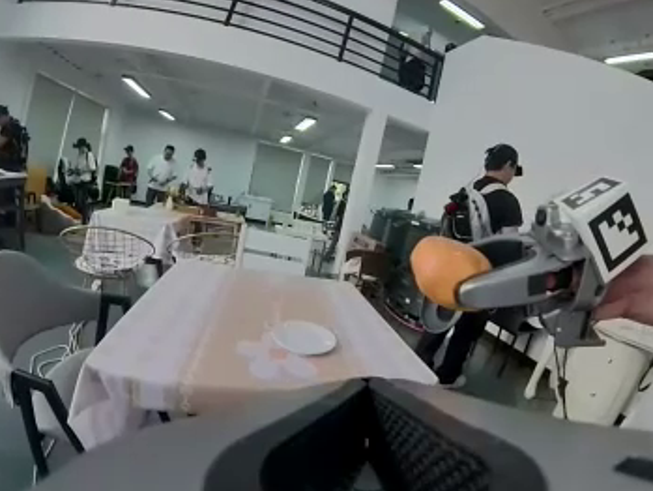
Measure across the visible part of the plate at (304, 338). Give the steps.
True span ~ 14.9 cm
Edge pixels: (274, 338), (335, 338)
Apparent span = 335 - 274 = 61 px
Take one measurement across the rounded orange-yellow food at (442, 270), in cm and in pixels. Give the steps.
True span ~ 5.8 cm
Edge pixels: (426, 294), (462, 244)
Apparent span = sqrt((462 - 426)**2 + (294 - 244)**2) = 62 px
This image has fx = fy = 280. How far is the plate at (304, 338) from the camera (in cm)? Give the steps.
Distance from the camera = focal length * true span / apparent span = 280 * 14.9 / 61 = 68.4 cm
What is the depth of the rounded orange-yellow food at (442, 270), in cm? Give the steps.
Distance from the camera = focal length * true span / apparent span = 280 * 5.8 / 62 = 26.2 cm
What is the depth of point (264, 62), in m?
2.924
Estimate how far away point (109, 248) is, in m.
1.581
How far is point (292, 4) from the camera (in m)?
2.869
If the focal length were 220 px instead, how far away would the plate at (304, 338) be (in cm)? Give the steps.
Distance from the camera = focal length * true span / apparent span = 220 * 14.9 / 61 = 53.7 cm
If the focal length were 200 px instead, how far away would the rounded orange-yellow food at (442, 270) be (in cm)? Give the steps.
Distance from the camera = focal length * true span / apparent span = 200 * 5.8 / 62 = 18.7 cm
